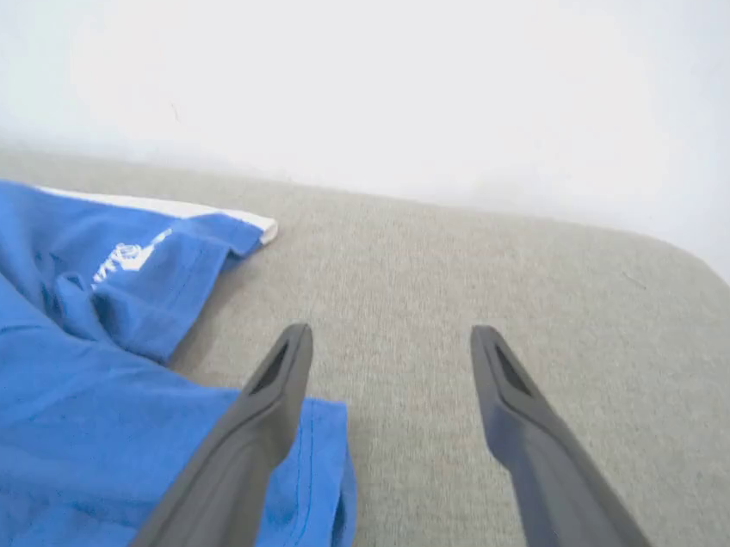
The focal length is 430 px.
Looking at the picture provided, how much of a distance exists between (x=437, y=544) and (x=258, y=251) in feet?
0.68

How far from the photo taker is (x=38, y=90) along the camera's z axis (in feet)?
1.53

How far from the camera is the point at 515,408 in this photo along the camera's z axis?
0.259 feet

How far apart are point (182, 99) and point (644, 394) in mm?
490

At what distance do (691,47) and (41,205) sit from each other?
52.9 centimetres

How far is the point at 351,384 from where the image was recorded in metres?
0.23

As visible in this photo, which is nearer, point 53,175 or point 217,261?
point 217,261

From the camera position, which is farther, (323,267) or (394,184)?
(394,184)

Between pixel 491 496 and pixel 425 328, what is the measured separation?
0.10m

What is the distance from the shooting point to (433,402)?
0.730ft

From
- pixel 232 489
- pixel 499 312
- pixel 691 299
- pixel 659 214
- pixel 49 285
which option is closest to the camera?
pixel 232 489

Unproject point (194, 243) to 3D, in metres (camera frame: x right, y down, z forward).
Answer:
(-0.100, -0.017, 0.256)

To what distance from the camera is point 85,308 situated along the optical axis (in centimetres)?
20.8

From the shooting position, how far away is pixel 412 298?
11.00 inches

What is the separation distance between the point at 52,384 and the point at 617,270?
1.234ft

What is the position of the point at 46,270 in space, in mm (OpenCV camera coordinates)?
(-174, -2, 238)

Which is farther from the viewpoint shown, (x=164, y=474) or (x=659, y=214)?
(x=659, y=214)

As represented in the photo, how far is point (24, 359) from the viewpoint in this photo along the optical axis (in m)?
0.18

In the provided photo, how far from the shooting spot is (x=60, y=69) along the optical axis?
44.7cm

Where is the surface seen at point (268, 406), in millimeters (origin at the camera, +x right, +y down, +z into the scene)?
(-19, 26, 84)

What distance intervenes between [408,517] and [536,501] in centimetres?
13.4

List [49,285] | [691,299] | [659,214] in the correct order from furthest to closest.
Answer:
[659,214]
[691,299]
[49,285]

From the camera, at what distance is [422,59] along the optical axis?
0.40 metres
